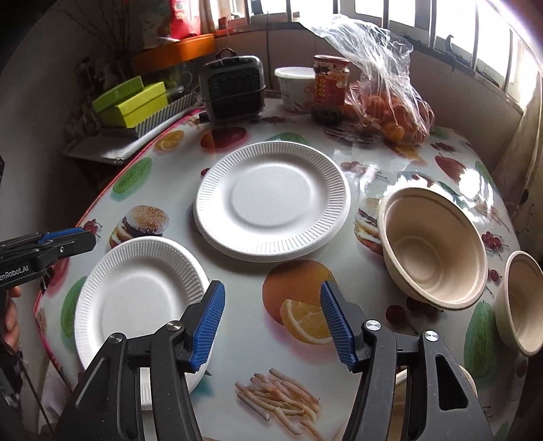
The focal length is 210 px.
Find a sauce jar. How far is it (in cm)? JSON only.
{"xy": [331, 69], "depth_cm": 26.0}
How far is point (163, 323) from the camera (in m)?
0.161
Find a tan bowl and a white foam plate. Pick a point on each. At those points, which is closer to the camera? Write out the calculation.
Tan bowl: pixel (434, 254), depth ≈ 17.5 cm
White foam plate: pixel (272, 201), depth ≈ 23.3 cm
Compare the depths: 17.5 < 23.3
Closer to the camera: tan bowl
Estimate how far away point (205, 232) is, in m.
0.204
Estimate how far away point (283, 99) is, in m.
0.388
